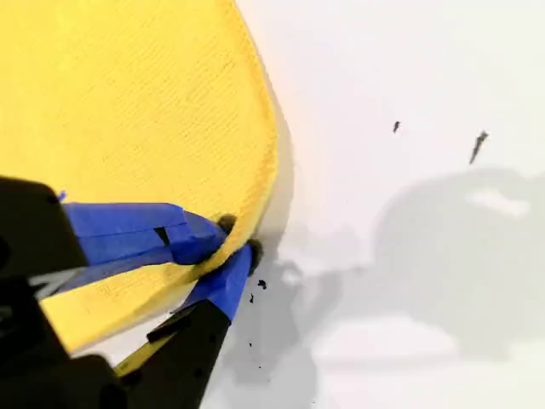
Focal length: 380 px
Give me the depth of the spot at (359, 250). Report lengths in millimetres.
139 mm.
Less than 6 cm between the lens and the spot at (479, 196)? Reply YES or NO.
NO
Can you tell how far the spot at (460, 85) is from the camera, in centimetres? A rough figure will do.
12 cm, roughly.
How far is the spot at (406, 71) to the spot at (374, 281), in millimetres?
I'd say 73 mm.
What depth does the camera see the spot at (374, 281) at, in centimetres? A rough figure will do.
14 cm or so.
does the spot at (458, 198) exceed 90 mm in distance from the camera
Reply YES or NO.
YES
